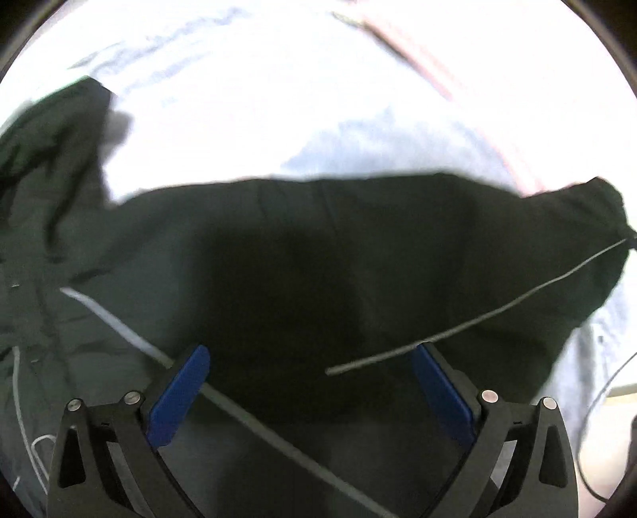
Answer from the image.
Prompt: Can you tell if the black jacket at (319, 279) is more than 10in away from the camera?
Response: No.

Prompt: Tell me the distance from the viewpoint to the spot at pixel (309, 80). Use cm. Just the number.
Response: 23.5

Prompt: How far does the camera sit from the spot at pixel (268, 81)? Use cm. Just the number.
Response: 22.8

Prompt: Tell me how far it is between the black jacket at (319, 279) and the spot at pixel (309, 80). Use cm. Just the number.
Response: 25.2

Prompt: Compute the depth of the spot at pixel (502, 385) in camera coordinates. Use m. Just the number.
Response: 0.141

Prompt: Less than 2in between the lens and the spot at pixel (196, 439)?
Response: No.

